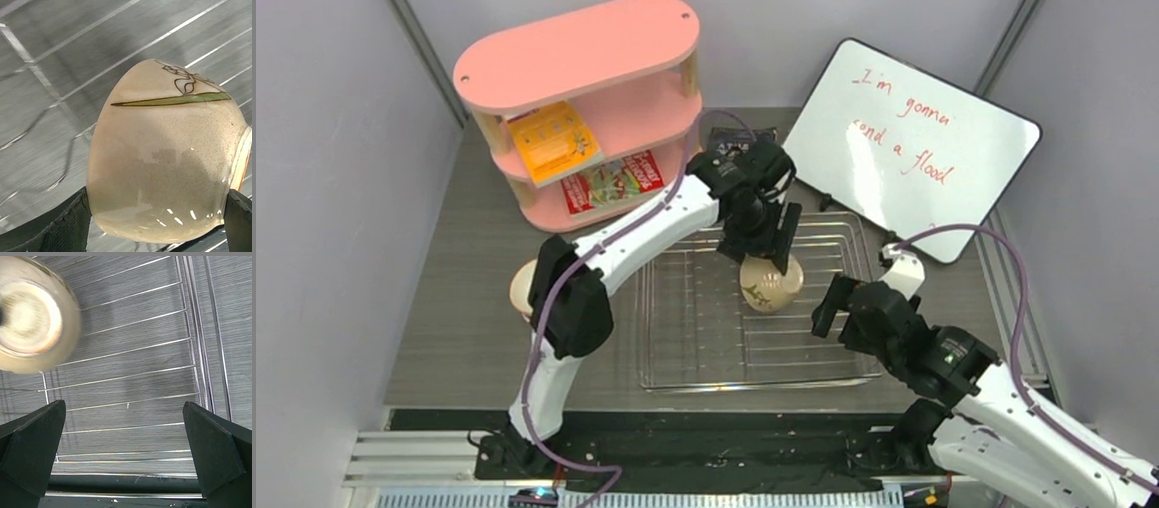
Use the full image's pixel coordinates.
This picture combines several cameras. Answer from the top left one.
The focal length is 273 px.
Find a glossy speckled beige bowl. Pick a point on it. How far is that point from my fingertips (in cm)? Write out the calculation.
Where the fingertips would meet: at (160, 192), depth ~ 14.9 cm
Glossy speckled beige bowl: at (166, 165), depth ~ 12.2 cm
Ahead = object depth - fingertip depth = 12.2 - 14.9 = -2.7 cm
Right of the fingertips ~ 0.3 cm
Down from the fingertips ~ -1.5 cm
Distance = sqrt(ahead**2 + right**2 + down**2) = sqrt((-2.7)**2 + 0.3**2 + (-1.5)**2) = 3.1 cm
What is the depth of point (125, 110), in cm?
12.6
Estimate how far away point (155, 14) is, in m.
0.21
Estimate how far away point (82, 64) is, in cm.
21.6
